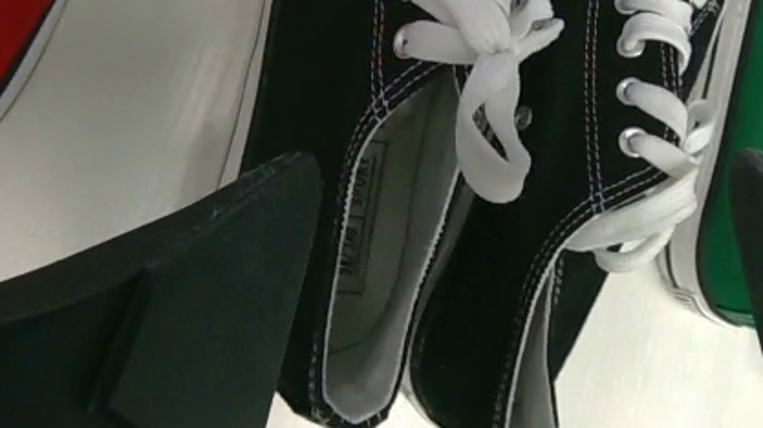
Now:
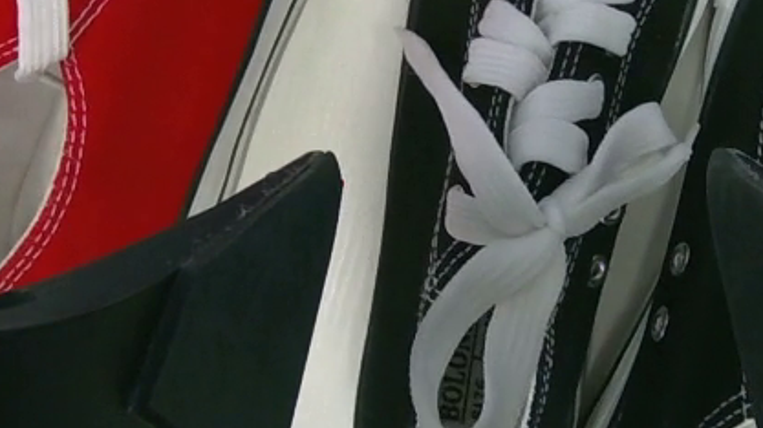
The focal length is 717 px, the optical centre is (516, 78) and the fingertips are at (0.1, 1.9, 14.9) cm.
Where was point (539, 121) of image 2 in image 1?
out of view
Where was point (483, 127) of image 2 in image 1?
out of view
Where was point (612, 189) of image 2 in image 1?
[534, 36]
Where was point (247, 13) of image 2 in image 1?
out of view
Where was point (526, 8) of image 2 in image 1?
out of view
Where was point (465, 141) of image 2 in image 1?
out of view
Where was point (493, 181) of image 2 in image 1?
[479, 11]
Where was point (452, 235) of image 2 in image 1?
[418, 57]
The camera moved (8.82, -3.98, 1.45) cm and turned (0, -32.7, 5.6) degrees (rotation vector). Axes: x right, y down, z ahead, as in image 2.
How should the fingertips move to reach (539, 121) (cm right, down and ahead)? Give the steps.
Same point in image 1: out of view, so can't triangulate
Depth by eye ≈ 14.9 cm
Right of the camera = (x - centre x) · depth / focal length = (539 - 516) · 14.9 / 717 = 0.5 cm
Down from the camera = (y - centre y) · depth / focal length = (121 - 78) · 14.9 / 717 = 0.9 cm
Offset = (right, down, depth) - fingertips = (0.5, 0.9, 14.9) - (0.1, 1.9, 14.9) = (0.4, -1.0, 0.0) cm
Between the fingers? maybe
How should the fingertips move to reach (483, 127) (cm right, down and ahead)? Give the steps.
Same point in image 1: out of view, so can't triangulate
Depth by eye ≈ 14.3 cm
Right of the camera = (x - centre x) · depth / focal length = (483 - 516) · 14.3 / 717 = -0.7 cm
Down from the camera = (y - centre y) · depth / focal length = (127 - 78) · 14.3 / 717 = 1.0 cm
Offset = (right, down, depth) - fingertips = (-0.7, 1.0, 14.3) - (0.1, 1.9, 14.9) = (-0.8, -0.9, -0.6) cm
Between the fingers? maybe
